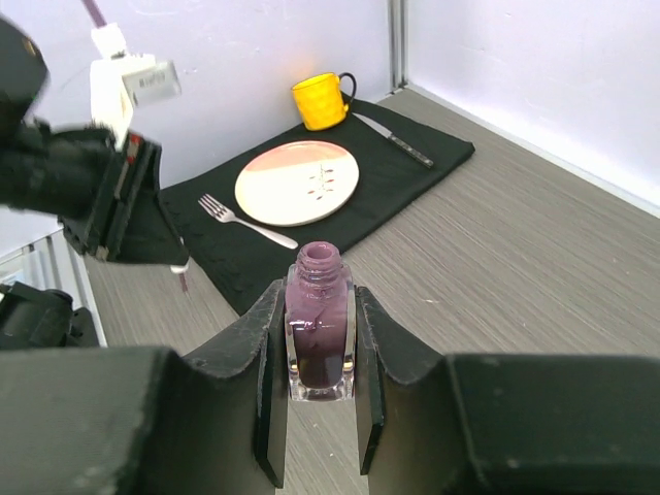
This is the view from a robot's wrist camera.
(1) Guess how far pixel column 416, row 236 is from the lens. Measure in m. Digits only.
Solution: 0.579
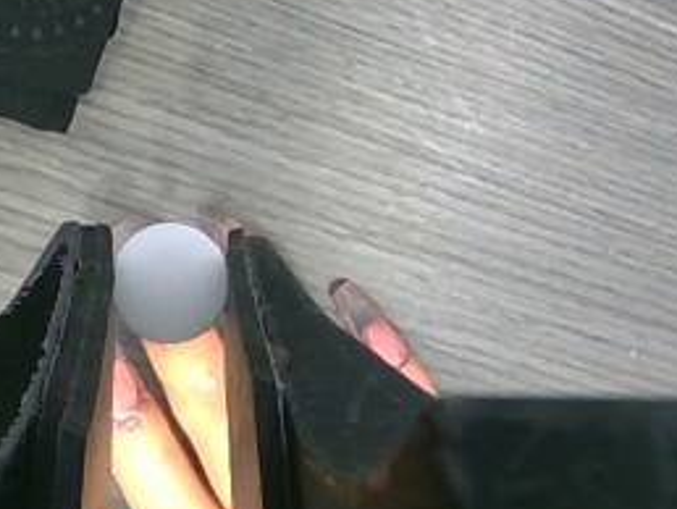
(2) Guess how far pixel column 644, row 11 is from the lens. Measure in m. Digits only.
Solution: 0.210
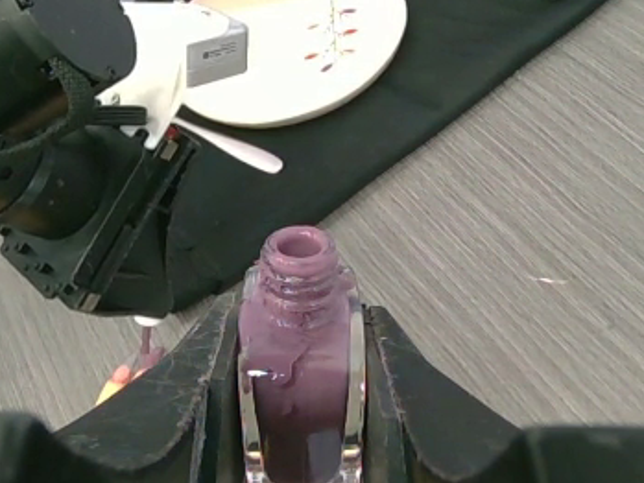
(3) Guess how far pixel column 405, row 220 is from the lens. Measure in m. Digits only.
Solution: 0.488
